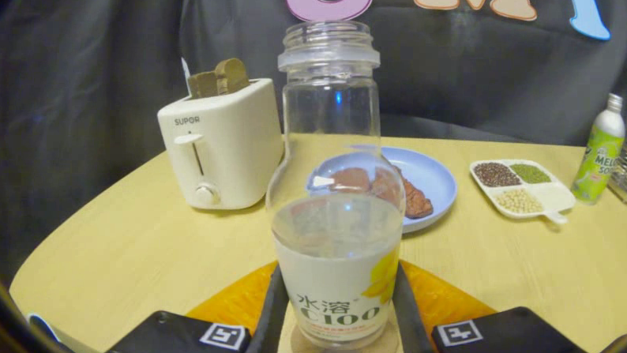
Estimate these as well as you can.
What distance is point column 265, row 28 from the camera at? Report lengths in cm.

roughly 63.1 cm

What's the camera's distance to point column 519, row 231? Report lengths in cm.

roughly 23.5 cm

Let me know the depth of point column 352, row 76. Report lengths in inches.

roughly 3.4 in

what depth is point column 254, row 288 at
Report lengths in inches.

roughly 4.5 in

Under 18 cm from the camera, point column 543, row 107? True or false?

false

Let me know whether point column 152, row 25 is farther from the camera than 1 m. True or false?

false

